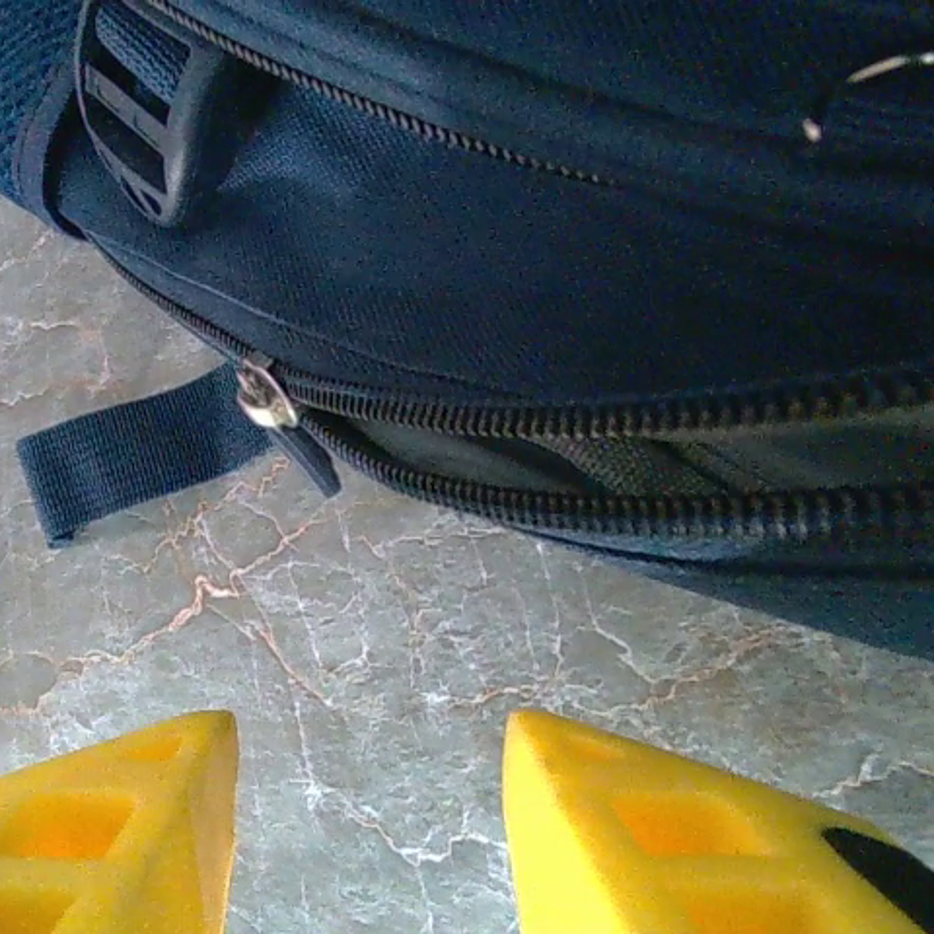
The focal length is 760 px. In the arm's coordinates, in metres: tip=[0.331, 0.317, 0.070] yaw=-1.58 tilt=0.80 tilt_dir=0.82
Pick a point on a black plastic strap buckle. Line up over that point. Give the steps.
Black plastic strap buckle: at (160, 69)
Going straight down, the gripper lands at: (545, 673)
Gap right in the picture ≈ -0.033 m
Gap up in the picture ≈ 0.094 m
Picture right, in the arm's axes = (cos(yaw), sin(yaw)) = (cos(-1.58), sin(-1.58)) = (-0.009, -1.000)
Picture up, in the arm's axes = (-sin(yaw), cos(yaw)) = (1.000, -0.009)
Move = gap right × picture right + gap up × picture up = -0.033 × (-0.009, -1.000) + 0.094 × (1.000, -0.009) = (0.094, 0.032) m
Target = tip + move = (0.331, 0.317) + (0.094, 0.032) = (0.425, 0.349) m
Length of the move = √(0.094² + 0.032²) = 0.099 m
Lined up to begin with (within 0.02 m)? 0.099 ≥ 0.02, so no
